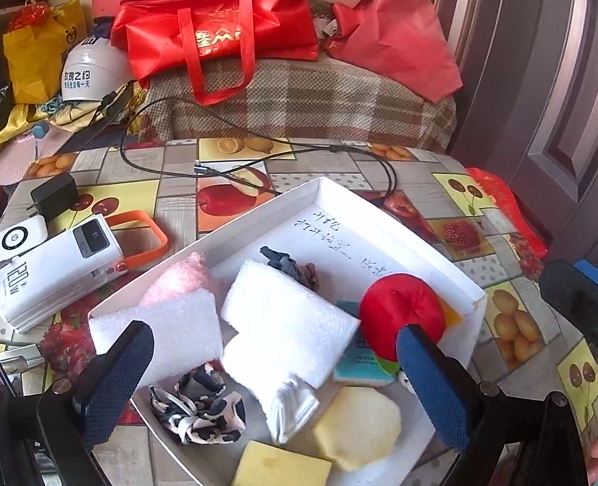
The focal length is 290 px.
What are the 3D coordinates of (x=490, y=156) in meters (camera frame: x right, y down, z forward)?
(0.597, -0.265, 0.741)

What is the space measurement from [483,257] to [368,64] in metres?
0.47

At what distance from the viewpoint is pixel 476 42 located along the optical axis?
0.53 meters

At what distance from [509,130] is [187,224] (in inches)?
34.83

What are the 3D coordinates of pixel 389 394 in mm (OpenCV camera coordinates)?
(81, 130, 222)

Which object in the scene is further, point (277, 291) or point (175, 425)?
point (277, 291)

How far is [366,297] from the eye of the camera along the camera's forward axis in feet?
0.72

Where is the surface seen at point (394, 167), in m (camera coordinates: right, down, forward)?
(0.177, -0.139, 0.511)

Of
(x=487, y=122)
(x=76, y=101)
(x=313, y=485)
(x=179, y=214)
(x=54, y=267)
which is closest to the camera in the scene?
(x=313, y=485)

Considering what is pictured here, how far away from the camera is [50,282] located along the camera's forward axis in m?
0.20

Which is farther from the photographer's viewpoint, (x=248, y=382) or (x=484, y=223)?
(x=484, y=223)

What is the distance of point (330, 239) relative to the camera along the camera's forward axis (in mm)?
341

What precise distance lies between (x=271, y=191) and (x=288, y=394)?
28.3 centimetres

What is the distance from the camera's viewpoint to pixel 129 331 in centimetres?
9.0

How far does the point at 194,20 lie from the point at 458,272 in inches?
23.10

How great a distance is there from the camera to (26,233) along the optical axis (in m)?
0.24

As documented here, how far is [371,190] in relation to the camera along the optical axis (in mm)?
449

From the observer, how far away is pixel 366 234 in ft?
1.15

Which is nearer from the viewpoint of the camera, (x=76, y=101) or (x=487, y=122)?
(x=76, y=101)

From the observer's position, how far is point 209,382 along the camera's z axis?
18.8cm

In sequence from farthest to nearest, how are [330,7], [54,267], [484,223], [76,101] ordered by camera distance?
[330,7], [76,101], [484,223], [54,267]

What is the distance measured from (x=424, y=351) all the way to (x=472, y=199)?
50.7 centimetres

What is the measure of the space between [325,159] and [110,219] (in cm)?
34.9
